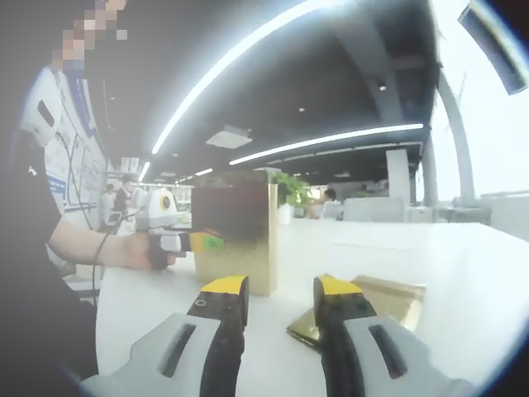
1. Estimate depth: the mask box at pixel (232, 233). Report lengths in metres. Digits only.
0.23
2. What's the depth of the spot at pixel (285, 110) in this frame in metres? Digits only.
3.34
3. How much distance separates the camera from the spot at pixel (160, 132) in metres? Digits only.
3.70
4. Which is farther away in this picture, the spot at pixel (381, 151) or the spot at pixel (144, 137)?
spot at pixel (381, 151)
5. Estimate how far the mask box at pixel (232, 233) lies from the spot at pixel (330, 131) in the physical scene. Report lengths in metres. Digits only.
4.46
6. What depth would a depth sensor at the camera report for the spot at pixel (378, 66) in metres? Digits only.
1.76
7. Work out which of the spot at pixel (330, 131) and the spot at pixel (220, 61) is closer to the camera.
spot at pixel (220, 61)
